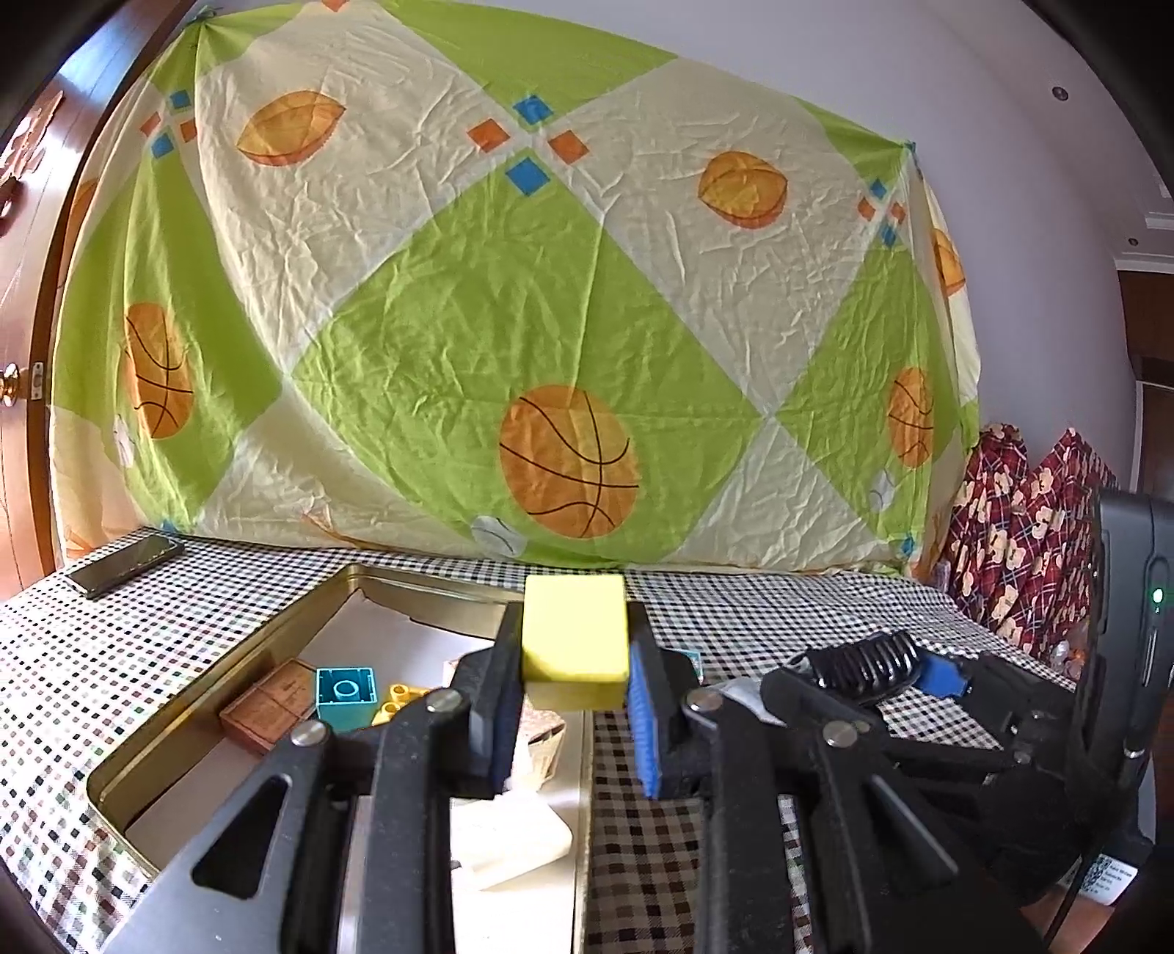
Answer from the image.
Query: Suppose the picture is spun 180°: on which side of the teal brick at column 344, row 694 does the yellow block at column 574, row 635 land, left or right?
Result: Left.
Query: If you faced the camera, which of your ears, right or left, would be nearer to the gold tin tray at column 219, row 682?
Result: Right.
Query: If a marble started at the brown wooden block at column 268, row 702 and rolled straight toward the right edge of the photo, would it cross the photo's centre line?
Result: Yes.
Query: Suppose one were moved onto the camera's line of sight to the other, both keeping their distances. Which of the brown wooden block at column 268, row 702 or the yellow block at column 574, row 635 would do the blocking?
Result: The yellow block.
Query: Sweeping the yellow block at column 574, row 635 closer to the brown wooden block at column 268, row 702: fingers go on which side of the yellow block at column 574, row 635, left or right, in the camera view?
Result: Right.
